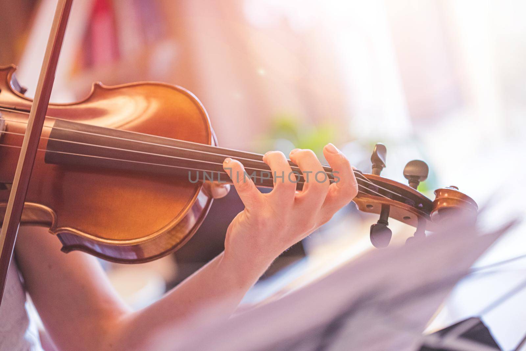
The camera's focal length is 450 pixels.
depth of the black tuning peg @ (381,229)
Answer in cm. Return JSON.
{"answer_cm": 36.9}
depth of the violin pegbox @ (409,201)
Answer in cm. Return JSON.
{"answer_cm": 39.5}
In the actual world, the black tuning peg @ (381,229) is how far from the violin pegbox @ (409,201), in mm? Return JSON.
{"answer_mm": 46}
